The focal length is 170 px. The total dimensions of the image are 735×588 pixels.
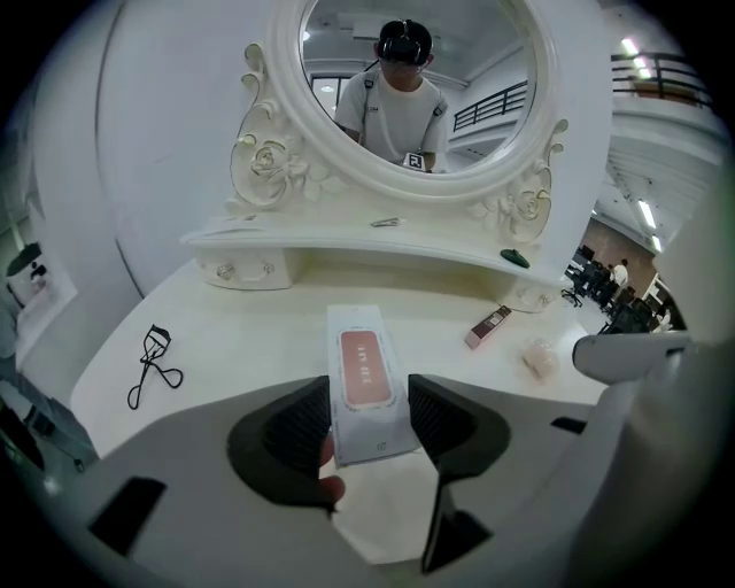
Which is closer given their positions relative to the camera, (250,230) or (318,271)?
(250,230)

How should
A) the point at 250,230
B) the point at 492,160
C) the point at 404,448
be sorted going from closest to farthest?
the point at 404,448, the point at 250,230, the point at 492,160

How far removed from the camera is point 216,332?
0.175 meters

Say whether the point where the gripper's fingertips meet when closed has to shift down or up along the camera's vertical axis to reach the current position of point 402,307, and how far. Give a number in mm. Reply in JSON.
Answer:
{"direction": "up", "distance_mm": 32}

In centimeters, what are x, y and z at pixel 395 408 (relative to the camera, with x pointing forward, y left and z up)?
(9.3, -1.7, -7.0)

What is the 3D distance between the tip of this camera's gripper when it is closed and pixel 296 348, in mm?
112

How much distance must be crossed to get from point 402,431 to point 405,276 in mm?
280

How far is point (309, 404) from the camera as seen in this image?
7.1cm

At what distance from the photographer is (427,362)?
0.185 meters

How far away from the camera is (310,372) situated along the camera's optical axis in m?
0.160

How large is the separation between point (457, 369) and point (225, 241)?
0.331 m

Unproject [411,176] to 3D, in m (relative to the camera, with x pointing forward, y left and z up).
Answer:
(0.246, -0.072, 0.190)

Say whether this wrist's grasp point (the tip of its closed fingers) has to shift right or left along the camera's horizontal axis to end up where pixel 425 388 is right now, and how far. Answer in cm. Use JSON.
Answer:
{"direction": "right", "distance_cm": 2.1}

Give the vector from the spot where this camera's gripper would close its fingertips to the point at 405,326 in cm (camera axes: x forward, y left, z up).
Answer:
(11.8, -4.4, 0.8)

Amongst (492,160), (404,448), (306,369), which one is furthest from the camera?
(492,160)

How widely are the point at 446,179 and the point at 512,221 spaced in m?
0.182

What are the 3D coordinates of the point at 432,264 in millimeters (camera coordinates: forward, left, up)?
(351, -137, 60)

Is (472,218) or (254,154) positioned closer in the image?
(254,154)

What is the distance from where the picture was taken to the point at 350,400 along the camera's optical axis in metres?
0.094

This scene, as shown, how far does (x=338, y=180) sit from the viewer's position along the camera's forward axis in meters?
0.261

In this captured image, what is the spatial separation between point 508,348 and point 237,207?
523 mm

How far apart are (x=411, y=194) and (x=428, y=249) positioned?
0.382 ft

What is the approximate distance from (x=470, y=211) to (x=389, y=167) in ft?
0.573

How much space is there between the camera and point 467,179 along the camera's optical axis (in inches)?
9.58

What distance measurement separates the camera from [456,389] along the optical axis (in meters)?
0.070

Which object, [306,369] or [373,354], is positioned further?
[306,369]

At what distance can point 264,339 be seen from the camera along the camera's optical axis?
0.599 ft
